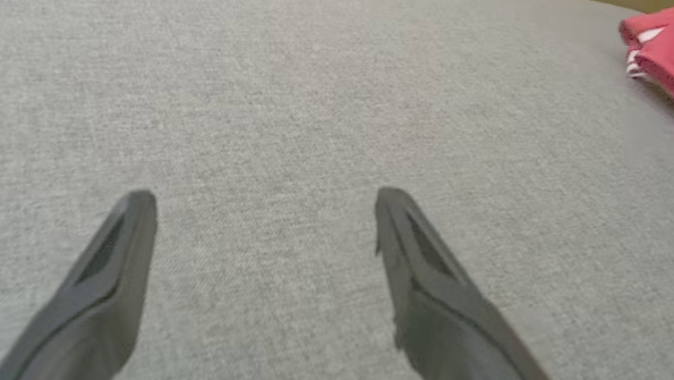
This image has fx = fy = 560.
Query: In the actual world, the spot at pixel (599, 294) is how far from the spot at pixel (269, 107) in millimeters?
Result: 126 millimeters
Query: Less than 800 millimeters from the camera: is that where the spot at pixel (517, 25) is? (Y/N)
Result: Y
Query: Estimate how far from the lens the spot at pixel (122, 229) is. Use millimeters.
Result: 88 millimeters
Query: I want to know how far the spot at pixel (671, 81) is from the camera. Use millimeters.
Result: 324 millimeters
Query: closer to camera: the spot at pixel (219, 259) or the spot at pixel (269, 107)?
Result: the spot at pixel (219, 259)
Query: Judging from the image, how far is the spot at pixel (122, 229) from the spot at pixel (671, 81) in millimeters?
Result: 328 millimeters
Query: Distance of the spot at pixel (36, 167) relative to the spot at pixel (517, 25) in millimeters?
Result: 312 millimeters
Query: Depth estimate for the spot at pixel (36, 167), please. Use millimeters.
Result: 145 millimeters
